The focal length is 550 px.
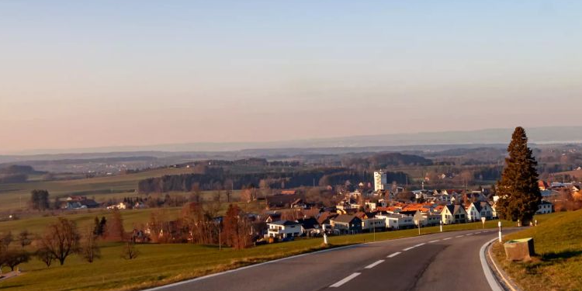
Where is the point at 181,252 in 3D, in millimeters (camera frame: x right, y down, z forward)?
(-11611, 11323, 58550)

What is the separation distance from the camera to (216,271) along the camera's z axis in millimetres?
14901

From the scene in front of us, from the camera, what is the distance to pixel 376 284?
39.6ft

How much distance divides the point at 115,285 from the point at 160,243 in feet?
211

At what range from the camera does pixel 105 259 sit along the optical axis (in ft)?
201

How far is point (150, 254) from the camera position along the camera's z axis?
61371 mm

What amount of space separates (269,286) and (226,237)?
202 ft

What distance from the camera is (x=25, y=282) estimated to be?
37.4 m

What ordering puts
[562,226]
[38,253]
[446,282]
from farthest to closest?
1. [38,253]
2. [562,226]
3. [446,282]

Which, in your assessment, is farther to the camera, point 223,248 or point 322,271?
point 223,248

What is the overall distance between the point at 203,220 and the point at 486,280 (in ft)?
228

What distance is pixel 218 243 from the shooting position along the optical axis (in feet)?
249

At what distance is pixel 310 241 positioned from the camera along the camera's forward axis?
5213cm

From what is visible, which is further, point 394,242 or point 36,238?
point 36,238

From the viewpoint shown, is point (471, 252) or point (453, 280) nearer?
point (453, 280)

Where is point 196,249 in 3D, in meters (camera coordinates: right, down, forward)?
(-10.67, 11.77, 62.67)

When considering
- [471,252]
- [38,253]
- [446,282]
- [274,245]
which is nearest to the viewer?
[446,282]

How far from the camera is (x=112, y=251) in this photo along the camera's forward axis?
225 ft

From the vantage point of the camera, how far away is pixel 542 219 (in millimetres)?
58725

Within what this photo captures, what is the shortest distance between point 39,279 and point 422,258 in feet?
97.5

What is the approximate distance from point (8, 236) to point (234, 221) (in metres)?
27.1

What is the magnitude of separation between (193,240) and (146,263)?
138ft

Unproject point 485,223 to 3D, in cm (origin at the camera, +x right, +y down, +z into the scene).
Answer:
(2193, 884, 6215)
